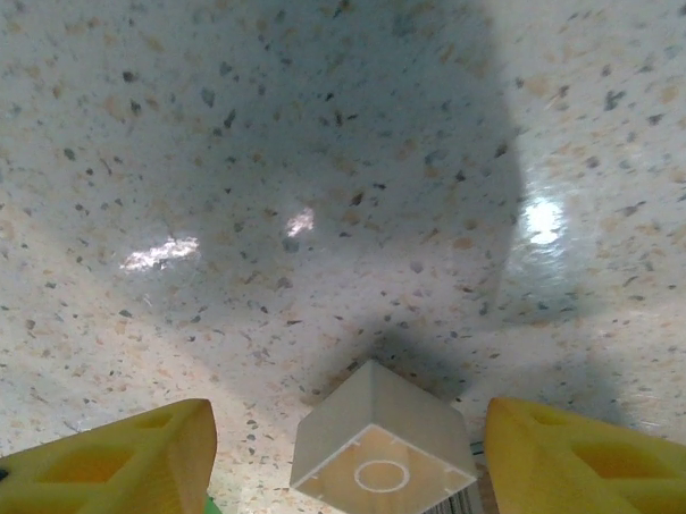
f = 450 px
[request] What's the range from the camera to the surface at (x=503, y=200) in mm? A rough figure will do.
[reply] 90 millimeters.
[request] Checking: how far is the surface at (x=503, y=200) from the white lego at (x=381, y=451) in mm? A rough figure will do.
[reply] 62 millimeters.
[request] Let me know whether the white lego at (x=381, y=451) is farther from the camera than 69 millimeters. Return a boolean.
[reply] True
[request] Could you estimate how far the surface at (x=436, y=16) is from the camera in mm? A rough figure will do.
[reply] 73 millimeters.
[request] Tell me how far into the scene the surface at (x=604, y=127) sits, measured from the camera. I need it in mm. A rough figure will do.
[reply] 82 millimeters.
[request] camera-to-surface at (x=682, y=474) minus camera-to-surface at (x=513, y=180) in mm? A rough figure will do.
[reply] -27 millimeters.
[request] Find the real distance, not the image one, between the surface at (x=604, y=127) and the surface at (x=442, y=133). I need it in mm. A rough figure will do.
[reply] 30 millimeters.
